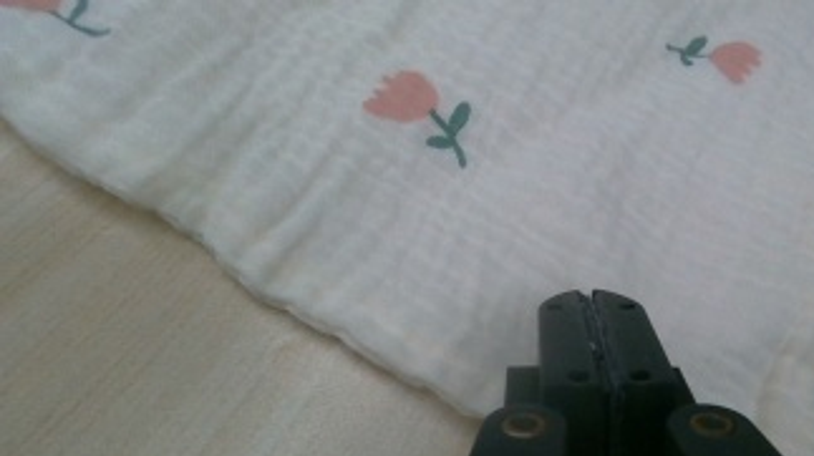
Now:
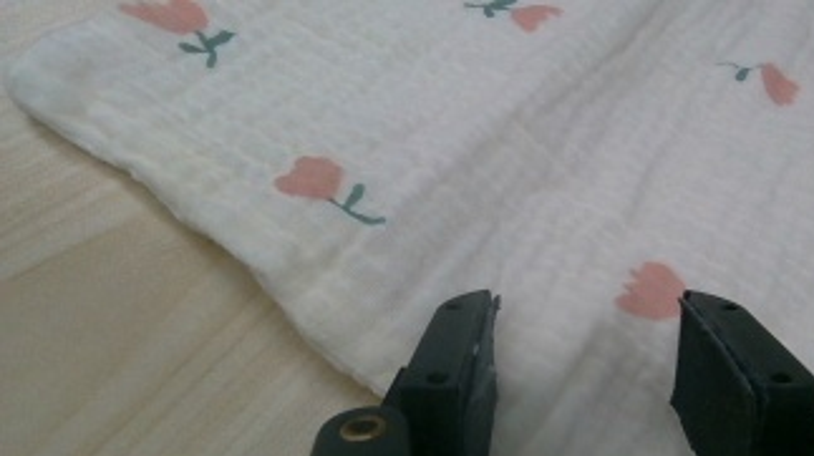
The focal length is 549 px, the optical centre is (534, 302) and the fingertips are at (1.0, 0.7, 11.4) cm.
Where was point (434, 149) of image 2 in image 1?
out of view
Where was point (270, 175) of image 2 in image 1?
out of view
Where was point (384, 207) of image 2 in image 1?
[110, 19]
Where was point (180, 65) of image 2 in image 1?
out of view
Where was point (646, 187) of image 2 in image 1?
[414, 5]
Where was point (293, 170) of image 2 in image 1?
out of view
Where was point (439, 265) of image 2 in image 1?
[177, 74]
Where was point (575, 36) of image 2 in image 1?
out of view
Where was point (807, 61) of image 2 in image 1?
out of view
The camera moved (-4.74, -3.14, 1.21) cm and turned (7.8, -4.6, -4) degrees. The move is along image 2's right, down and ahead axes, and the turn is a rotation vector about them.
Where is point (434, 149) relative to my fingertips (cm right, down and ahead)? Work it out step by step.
Match in image 1: out of view, so can't triangulate
Depth by eye ≈ 14.3 cm
Right of the camera = (x − centre x) × depth ÷ focal length = (434 − 534) × 14.3 ÷ 549 = -2.6 cm
Down from the camera = (y − centre y) × depth ÷ focal length = (149 − 302) × 14.3 ÷ 549 = -4.0 cm
Offset = (right, down, depth) − fingertips = (-2.6, -4.0, 14.3) − (1.0, 0.7, 11.4) = (-3.6, -4.7, 2.9) cm
If I closed now, would that point be between the fingertips? no
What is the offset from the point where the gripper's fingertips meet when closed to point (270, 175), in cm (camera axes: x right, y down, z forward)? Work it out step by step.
Match in image 1: out of view, so can't triangulate
Depth by eye ≈ 13.1 cm
Right of the camera = (x − centre x) × depth ÷ focal length = (270 − 534) × 13.1 ÷ 549 = -6.3 cm
Down from the camera = (y − centre y) × depth ÷ focal length = (175 − 302) × 13.1 ÷ 549 = -3.0 cm
Offset = (right, down, depth) − fingertips = (-6.3, -3.0, 13.1) − (1.0, 0.7, 11.4) = (-7.3, -3.7, 1.7) cm
If I closed now, would that point be between the fingertips? no
